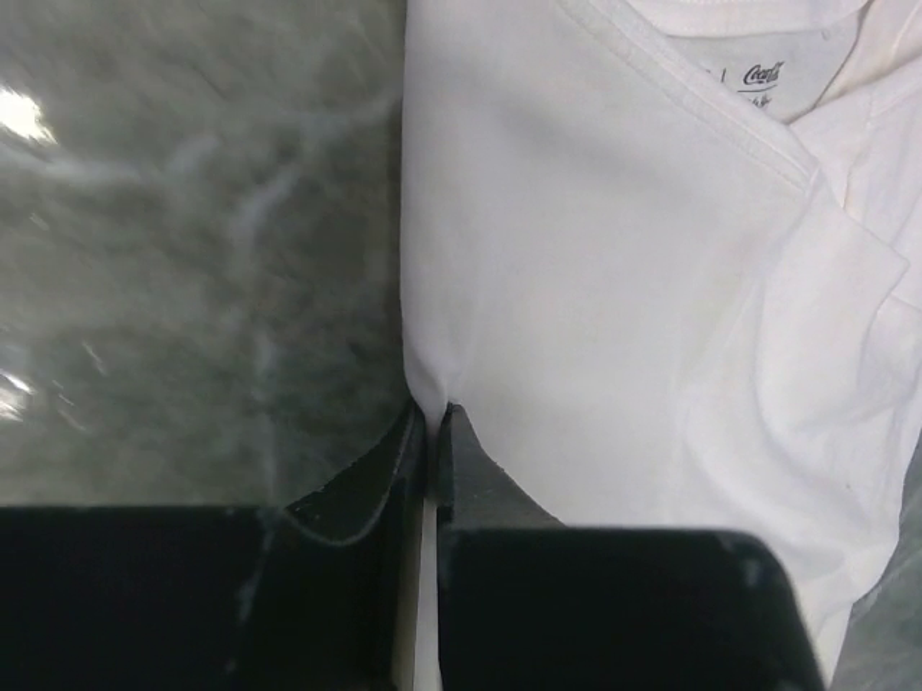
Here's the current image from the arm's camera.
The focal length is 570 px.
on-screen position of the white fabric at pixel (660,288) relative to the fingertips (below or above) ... Above.
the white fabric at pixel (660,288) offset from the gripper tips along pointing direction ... 4.5 cm.
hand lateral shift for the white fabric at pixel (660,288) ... Right 6.8 cm.
